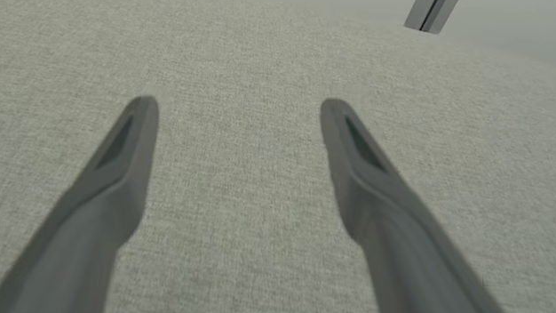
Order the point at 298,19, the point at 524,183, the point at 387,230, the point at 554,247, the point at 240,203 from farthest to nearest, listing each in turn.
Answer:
the point at 298,19 > the point at 524,183 > the point at 554,247 > the point at 240,203 > the point at 387,230

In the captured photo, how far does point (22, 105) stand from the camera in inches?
8.56

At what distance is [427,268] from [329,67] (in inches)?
10.06

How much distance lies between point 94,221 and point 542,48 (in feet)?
2.779

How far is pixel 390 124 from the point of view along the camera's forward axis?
274 millimetres

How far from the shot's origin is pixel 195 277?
179 mm

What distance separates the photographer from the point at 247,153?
0.230 metres

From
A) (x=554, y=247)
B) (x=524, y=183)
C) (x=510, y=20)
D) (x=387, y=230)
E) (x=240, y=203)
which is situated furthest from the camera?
(x=510, y=20)

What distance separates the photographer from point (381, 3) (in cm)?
69.8

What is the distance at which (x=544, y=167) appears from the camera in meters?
0.282

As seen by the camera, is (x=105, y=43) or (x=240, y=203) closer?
(x=240, y=203)

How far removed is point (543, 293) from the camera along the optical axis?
8.42 inches

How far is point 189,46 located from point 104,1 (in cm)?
9.1

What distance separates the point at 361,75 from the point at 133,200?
10.00 inches

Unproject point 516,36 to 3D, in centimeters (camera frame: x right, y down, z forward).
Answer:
(40.6, -20.4, 73.0)

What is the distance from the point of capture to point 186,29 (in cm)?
30.8

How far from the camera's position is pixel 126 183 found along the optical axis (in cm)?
8.1

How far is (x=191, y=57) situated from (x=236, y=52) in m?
0.034

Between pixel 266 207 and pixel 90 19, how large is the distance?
192mm

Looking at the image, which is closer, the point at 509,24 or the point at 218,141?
the point at 218,141

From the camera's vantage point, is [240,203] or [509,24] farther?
[509,24]

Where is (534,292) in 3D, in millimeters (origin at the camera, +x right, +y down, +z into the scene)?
(116, 61, 213)

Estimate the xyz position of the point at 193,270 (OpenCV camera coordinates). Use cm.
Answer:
(-3.4, 4.4, 18.1)
